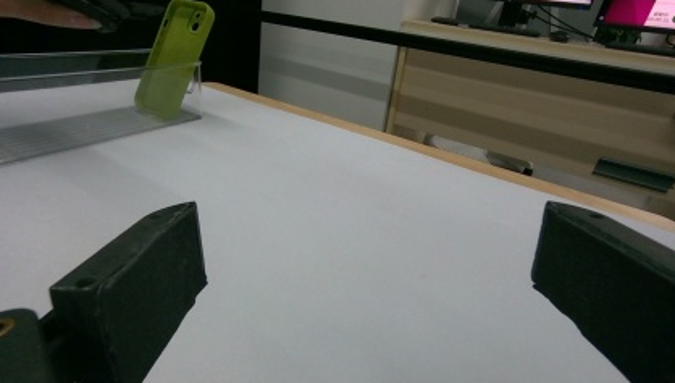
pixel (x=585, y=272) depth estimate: 8 cm
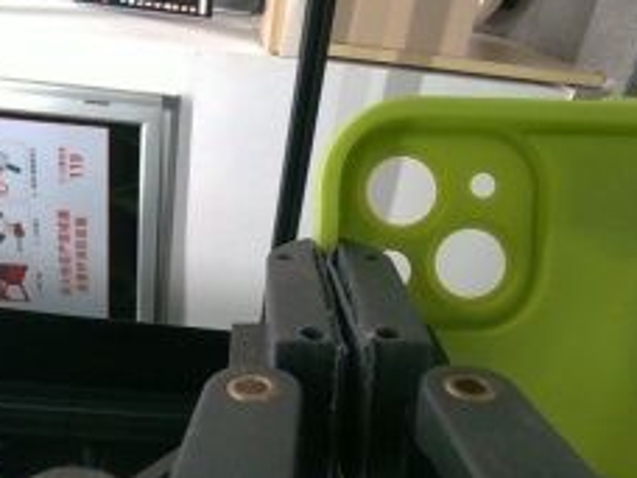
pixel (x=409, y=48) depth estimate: 130 cm
